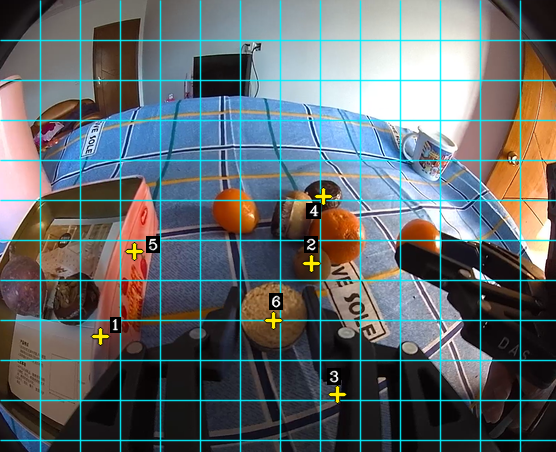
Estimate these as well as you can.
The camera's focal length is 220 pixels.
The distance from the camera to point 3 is 0.09m.
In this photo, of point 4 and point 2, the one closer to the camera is point 2.
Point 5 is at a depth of 0.12m.
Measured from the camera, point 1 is 0.06m away.
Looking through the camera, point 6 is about 0.09m away.
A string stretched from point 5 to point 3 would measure 0.16m.
